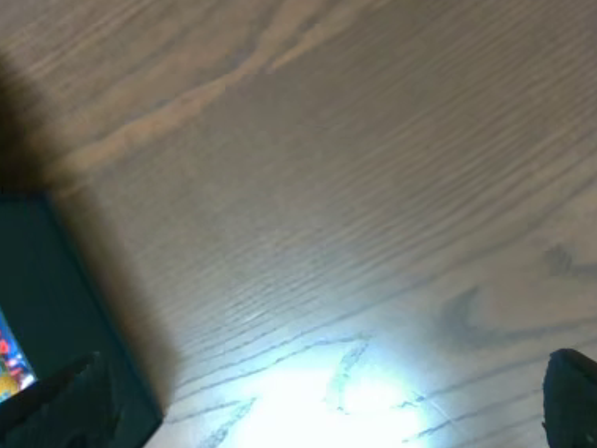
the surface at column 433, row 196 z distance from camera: 31.3 cm
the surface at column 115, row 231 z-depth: 35.2 cm
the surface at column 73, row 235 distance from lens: 35.8 cm
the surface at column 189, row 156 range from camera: 33.7 cm
